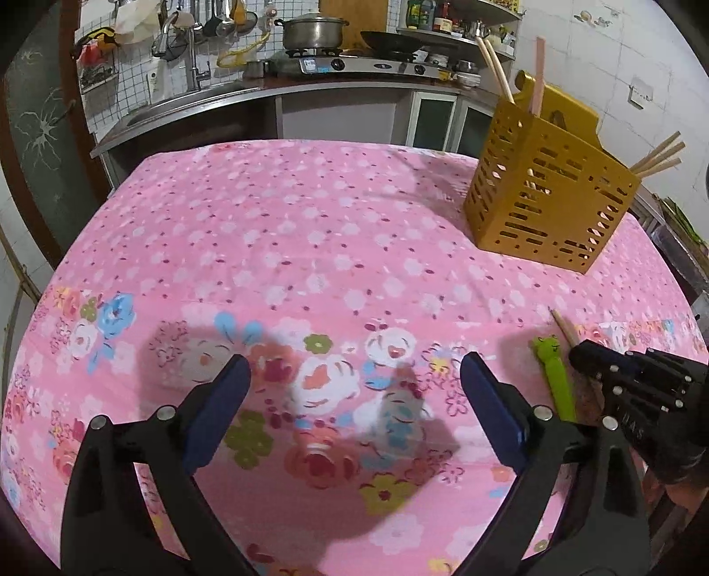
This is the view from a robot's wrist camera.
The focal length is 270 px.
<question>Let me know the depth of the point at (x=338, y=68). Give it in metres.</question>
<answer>0.768 m</answer>
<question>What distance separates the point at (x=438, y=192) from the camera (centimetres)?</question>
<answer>28.1 cm</answer>
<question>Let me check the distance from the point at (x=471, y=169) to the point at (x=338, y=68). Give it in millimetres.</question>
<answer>791 mm</answer>
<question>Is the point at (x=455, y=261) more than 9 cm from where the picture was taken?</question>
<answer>yes</answer>
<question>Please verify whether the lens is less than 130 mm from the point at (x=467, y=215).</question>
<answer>no</answer>
